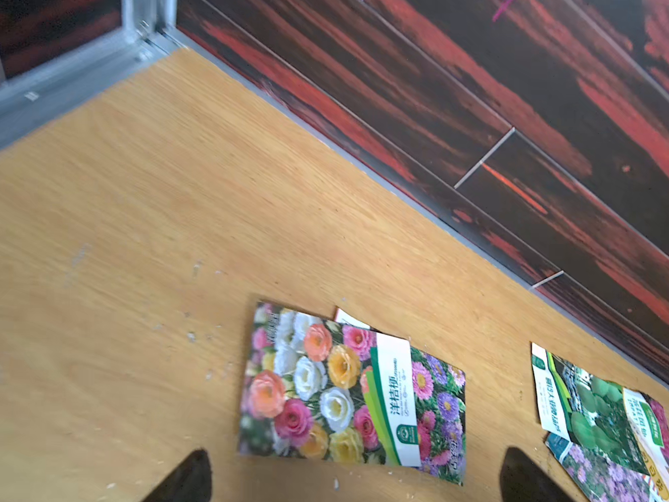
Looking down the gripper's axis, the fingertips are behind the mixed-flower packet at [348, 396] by 17.8 cm.
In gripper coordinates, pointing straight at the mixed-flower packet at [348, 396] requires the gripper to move down.
